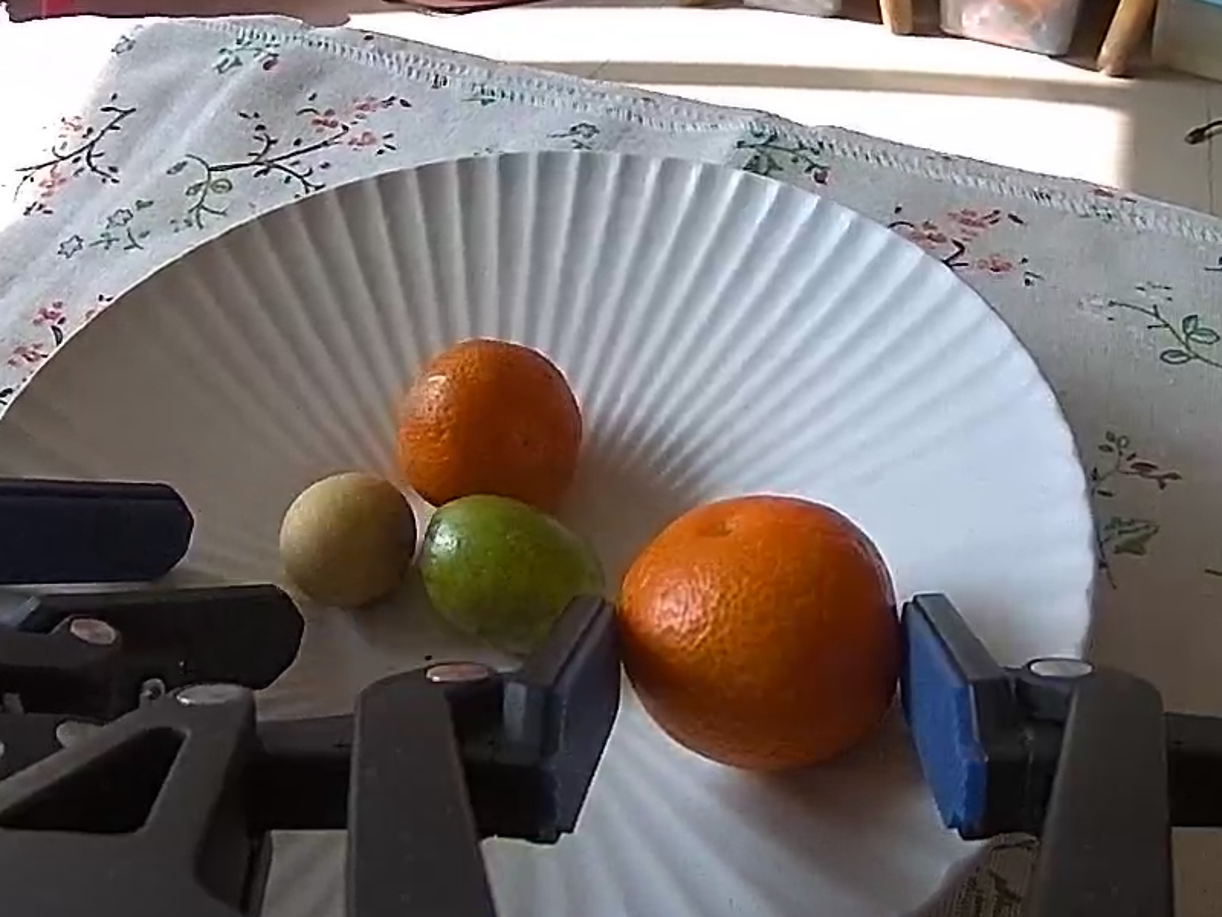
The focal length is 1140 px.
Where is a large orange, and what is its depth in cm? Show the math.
Position in the image: (762, 645)
Opposite edges: (737, 498), (781, 769)
Apparent size = √((781 − 737)² + (769 − 498)²) = 275 px
True size ≈ 3.5 cm
Distance from the camera = focal length × true size / apparent size = 1140 × 3.5 / 275 = 14.5 cm
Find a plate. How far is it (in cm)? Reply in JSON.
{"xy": [737, 329], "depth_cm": 24.5}
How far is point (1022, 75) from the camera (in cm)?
110.5
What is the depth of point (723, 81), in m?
1.076
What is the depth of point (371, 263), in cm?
25.7
